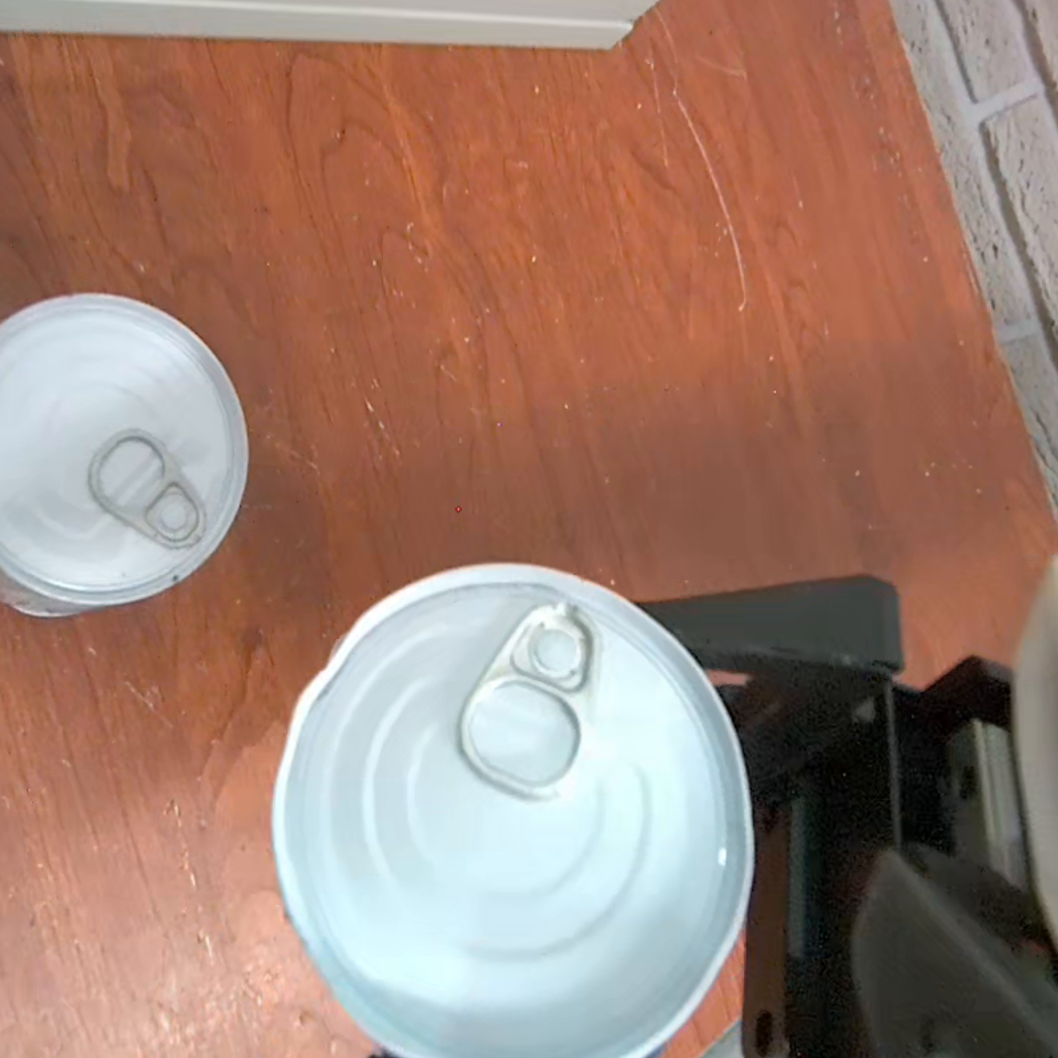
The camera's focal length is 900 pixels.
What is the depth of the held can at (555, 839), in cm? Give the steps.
True span ≈ 7.5 cm
Edges: (281, 765), (750, 892)
Span in pixels = √((750 - 281)² + (892 - 765)²) = 486 px
Depth = focal length × true span / span in pixels = 900 × 7.5 / 486 = 13.9 cm
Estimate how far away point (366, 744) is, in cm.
14.7
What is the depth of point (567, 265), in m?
0.413
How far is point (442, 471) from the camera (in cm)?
35.4
